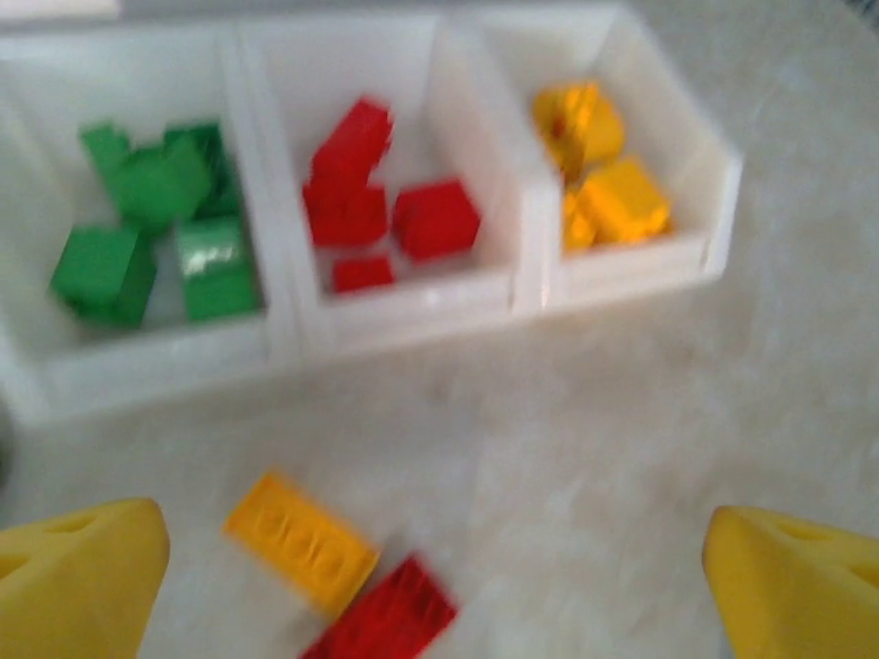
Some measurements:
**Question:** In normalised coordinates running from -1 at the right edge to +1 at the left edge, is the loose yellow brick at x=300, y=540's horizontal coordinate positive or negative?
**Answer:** positive

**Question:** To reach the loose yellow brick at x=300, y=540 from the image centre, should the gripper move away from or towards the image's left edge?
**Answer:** towards

